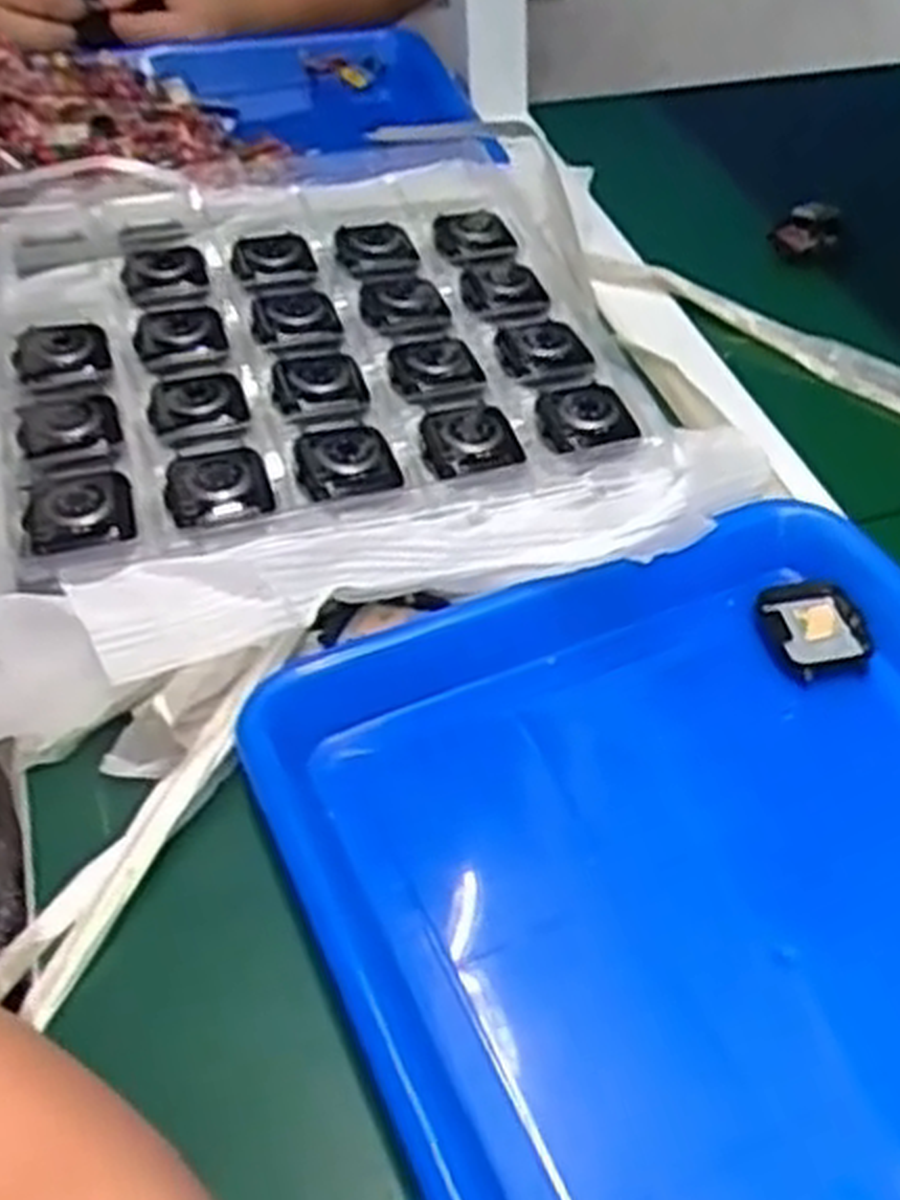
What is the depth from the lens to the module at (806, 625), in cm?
48.1
